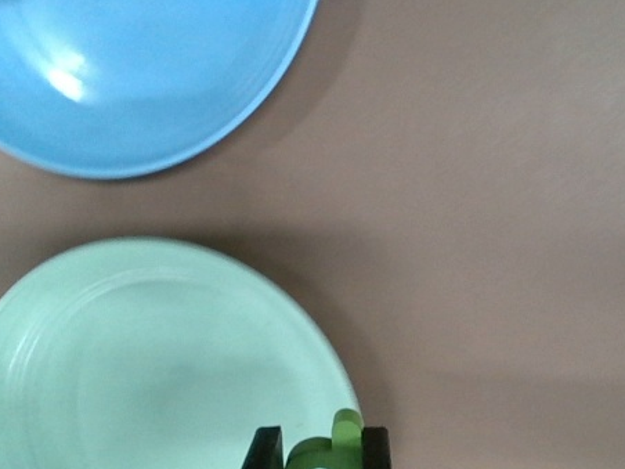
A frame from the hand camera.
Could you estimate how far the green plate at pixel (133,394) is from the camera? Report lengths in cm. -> Roughly 28cm
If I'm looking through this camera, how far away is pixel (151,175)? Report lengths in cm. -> Roughly 27cm
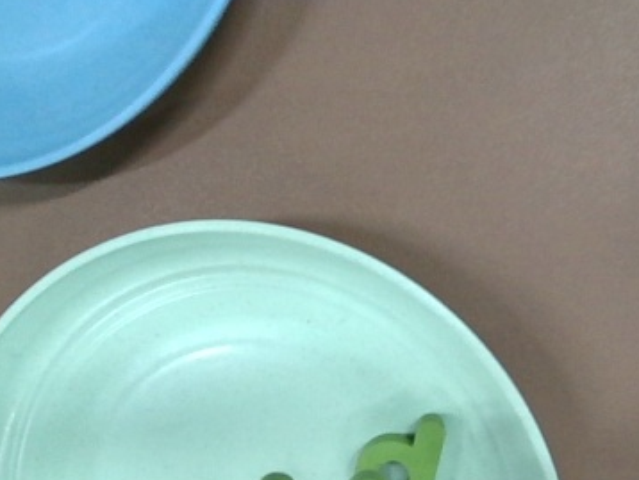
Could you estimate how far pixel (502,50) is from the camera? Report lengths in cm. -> Roughly 21cm
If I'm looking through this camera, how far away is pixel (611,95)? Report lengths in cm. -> Roughly 20cm
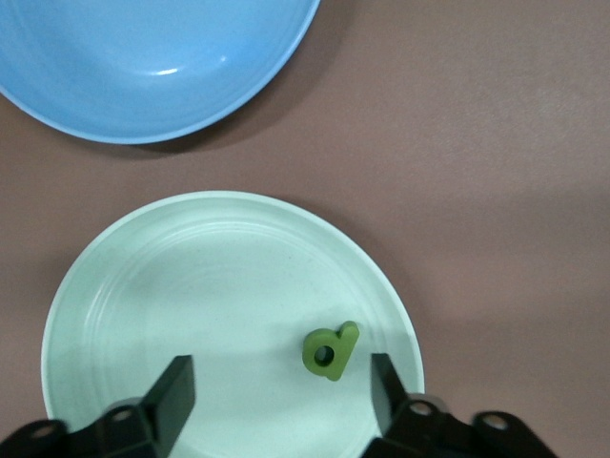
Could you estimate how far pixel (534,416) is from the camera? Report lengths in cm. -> Roughly 20cm
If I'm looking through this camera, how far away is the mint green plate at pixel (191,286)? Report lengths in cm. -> Roughly 21cm
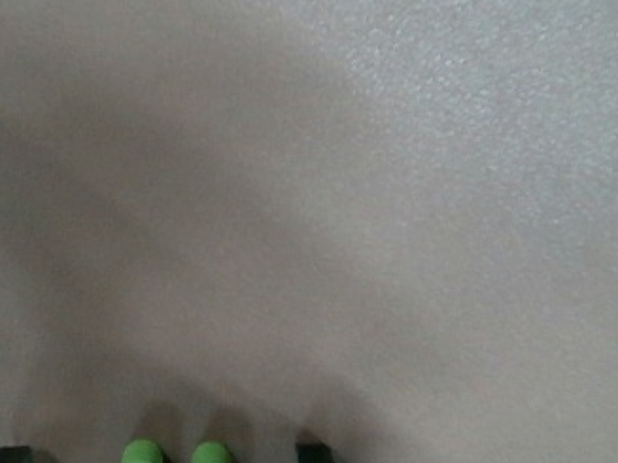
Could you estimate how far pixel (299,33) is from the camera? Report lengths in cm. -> Roughly 13cm
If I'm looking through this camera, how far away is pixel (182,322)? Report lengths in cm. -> Roughly 15cm
